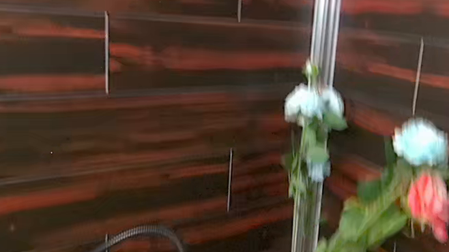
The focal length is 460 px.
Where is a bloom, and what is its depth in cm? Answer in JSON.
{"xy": [416, 140], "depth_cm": 62.8}
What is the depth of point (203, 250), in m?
0.884
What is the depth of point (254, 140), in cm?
90.1
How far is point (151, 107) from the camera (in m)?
0.764
